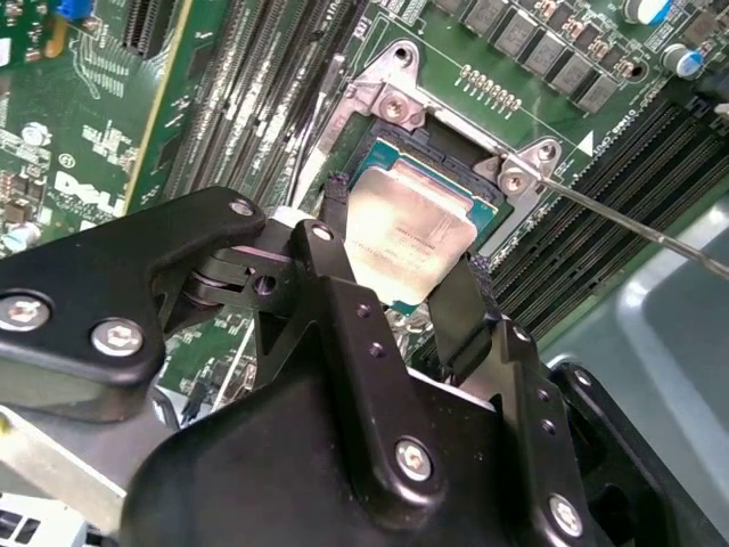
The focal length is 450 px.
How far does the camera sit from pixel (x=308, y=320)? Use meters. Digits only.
0.09

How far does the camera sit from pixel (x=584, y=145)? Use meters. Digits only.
0.14

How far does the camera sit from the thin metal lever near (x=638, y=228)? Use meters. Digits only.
0.11

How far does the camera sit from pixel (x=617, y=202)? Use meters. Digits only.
0.15

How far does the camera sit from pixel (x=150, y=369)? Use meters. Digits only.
0.06

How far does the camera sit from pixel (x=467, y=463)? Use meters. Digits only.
0.08

